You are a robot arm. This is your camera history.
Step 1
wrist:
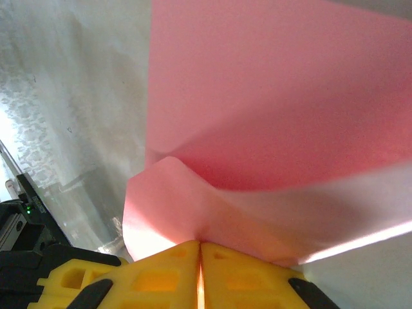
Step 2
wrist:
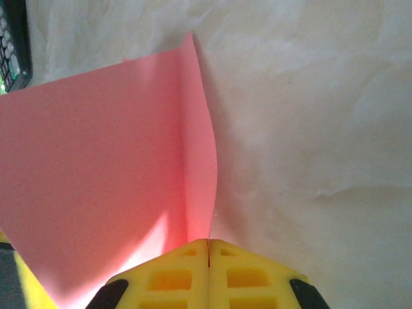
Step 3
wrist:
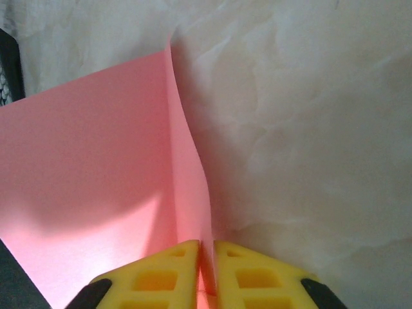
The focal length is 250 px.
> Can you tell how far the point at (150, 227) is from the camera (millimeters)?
Looks like 113 mm.
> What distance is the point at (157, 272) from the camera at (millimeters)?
That's 71 mm.
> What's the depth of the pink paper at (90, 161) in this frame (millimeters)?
101 mm or so.
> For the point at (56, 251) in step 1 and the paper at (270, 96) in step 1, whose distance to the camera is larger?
I think the point at (56, 251) in step 1.
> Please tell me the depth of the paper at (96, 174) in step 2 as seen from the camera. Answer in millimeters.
94 mm or so.
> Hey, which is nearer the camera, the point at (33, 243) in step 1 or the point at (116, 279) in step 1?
Looks like the point at (116, 279) in step 1.
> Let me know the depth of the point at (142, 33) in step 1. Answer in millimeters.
80 mm.
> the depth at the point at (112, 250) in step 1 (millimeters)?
182 mm from the camera.
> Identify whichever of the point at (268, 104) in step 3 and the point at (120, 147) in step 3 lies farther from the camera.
The point at (120, 147) in step 3 is further away.
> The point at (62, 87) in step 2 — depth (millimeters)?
86 mm.
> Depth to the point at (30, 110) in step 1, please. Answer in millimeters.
About 227 mm.
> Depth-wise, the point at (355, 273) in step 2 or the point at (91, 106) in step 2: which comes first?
The point at (355, 273) in step 2, by the look of it.
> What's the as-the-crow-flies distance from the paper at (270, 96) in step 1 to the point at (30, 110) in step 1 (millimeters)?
Roughly 246 mm in a straight line.
